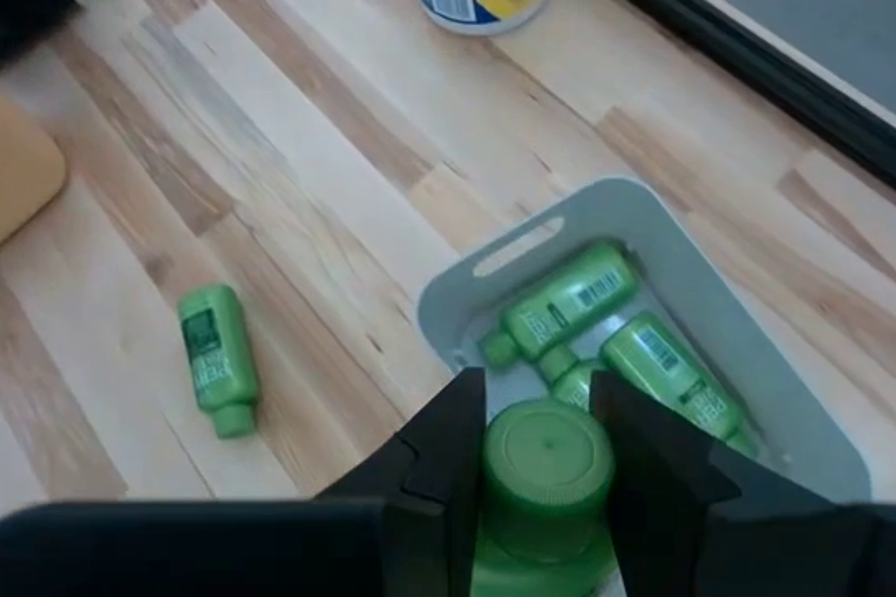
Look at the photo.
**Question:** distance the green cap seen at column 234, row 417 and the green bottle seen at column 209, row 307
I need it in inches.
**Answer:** That's roughly 2.9in.

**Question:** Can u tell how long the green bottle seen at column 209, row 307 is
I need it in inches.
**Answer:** close to 4.0in

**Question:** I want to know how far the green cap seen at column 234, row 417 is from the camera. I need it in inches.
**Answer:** That's 13.1in.

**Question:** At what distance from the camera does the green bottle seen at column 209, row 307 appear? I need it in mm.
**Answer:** The green bottle seen at column 209, row 307 sits about 350mm away.

